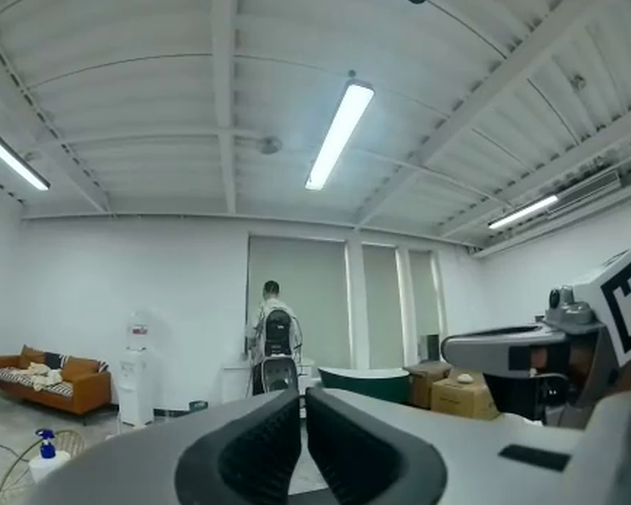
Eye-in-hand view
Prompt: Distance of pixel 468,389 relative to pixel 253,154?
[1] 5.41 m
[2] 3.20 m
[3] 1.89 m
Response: 2

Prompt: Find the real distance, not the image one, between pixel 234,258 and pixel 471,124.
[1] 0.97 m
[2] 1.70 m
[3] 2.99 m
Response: 3

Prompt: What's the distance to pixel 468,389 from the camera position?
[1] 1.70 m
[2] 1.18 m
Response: 1

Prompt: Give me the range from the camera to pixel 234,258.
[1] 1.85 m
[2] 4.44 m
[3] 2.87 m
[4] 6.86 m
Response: 3

